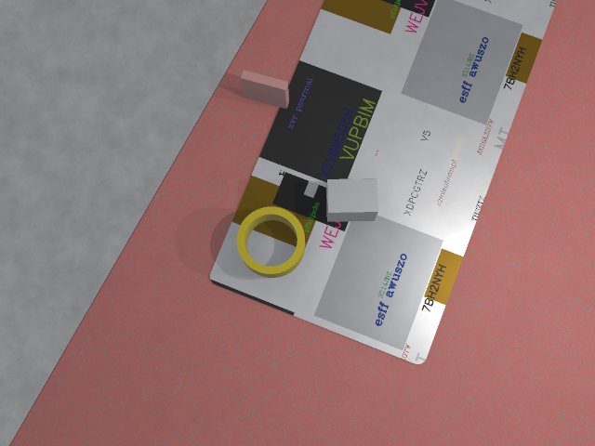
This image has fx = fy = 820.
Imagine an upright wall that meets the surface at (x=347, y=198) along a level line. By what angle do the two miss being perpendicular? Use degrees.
0

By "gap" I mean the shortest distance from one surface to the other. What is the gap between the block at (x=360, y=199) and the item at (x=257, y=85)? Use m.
0.142

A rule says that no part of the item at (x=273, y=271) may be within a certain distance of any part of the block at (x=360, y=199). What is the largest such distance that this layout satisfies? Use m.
0.040

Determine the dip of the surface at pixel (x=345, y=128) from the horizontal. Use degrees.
0

